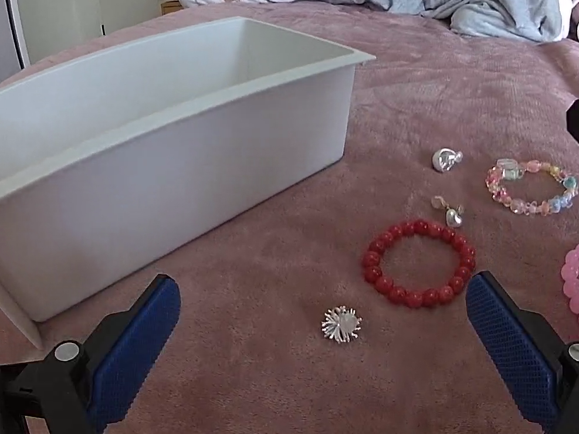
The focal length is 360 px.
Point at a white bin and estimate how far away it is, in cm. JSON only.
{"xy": [152, 148], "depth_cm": 16.8}
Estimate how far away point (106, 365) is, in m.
0.060
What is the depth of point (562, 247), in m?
0.197
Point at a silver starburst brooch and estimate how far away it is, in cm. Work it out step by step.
Location: (341, 324)
Opposite edges: (324, 318), (360, 331)
Size in the image = √((360 − 324)² + (331 − 318)²) = 38 px
Actual size ≈ 1.9 cm
Distance from the camera = focal length × actual size / size in the image = 360 × 1.9 / 38 = 18.0 cm
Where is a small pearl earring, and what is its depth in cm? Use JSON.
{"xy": [451, 212], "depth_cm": 23.4}
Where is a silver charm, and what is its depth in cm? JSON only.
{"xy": [446, 159], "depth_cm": 29.2}
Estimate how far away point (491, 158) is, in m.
0.296
